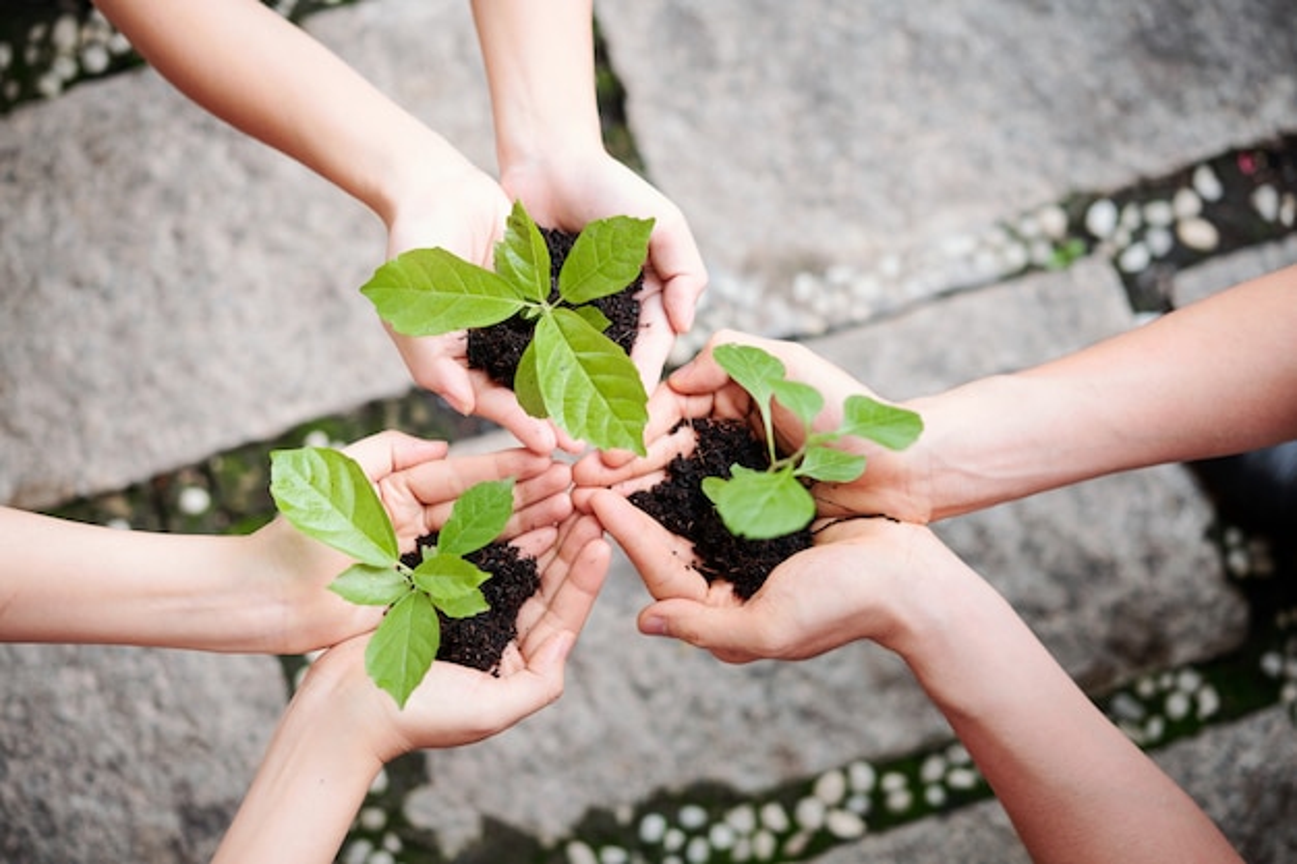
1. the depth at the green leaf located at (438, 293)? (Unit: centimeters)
75.2
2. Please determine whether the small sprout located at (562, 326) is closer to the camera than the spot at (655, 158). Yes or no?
Yes.
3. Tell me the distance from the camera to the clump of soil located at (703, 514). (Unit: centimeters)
84.9
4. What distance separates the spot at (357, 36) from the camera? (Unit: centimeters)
109.3
